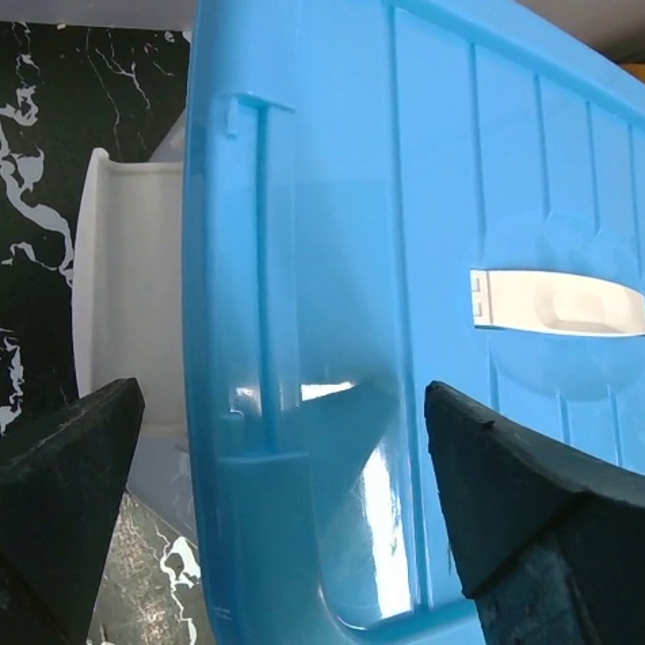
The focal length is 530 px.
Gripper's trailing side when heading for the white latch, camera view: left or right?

Left.

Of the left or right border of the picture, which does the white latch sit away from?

Left.

